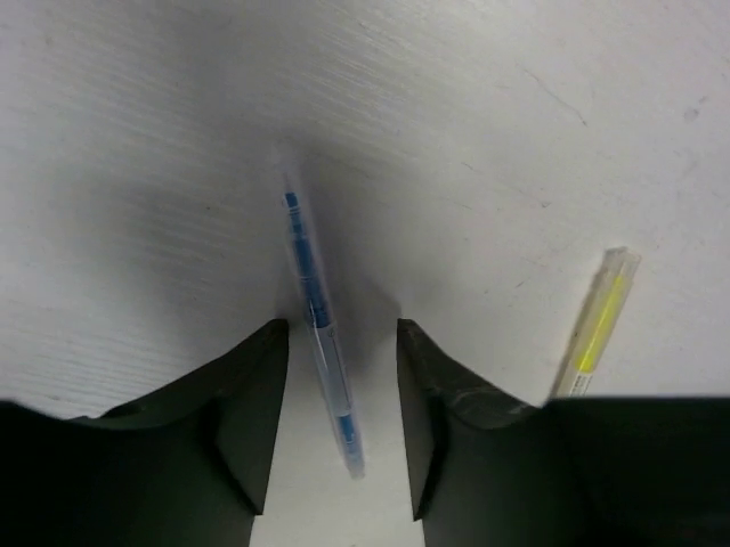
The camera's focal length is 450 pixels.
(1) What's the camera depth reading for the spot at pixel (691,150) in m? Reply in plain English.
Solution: Estimated at 0.128 m.
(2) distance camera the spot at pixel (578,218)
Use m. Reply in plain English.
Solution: Roughly 0.138 m from the viewpoint.
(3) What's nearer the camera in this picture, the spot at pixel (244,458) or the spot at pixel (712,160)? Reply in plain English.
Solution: The spot at pixel (244,458) is in front.
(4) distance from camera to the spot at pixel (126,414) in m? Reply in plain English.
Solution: 0.069 m or so.
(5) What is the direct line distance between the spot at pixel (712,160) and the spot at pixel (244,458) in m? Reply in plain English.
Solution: About 0.154 m, straight-line.
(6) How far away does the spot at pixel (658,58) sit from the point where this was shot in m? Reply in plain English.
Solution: The depth is 0.111 m.
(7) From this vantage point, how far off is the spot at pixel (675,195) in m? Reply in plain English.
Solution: Around 0.138 m.
